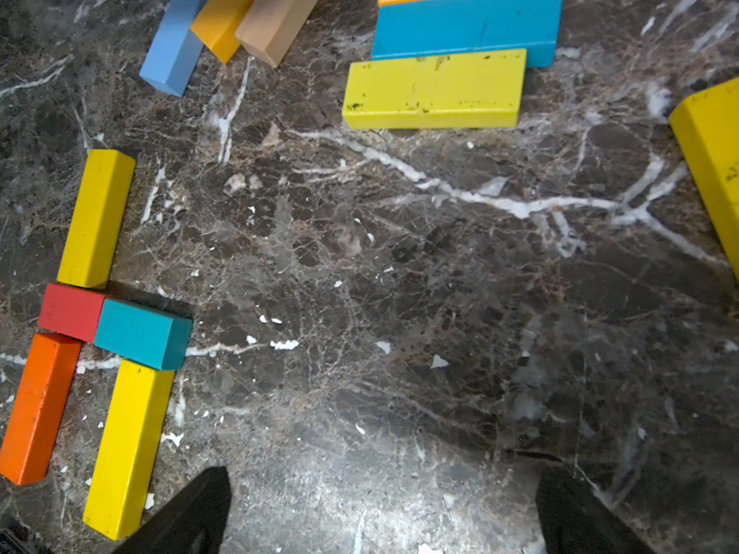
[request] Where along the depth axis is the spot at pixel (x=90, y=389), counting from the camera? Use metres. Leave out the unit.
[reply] 0.235
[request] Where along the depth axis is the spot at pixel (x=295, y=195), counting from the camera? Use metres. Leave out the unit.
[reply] 0.203
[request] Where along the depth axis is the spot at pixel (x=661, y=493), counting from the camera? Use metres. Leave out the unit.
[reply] 0.123
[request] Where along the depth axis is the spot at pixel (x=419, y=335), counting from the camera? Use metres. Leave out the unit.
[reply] 0.165
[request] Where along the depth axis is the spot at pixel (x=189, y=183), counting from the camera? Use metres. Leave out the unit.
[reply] 0.234
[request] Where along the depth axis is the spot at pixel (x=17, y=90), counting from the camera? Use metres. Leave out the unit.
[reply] 0.326
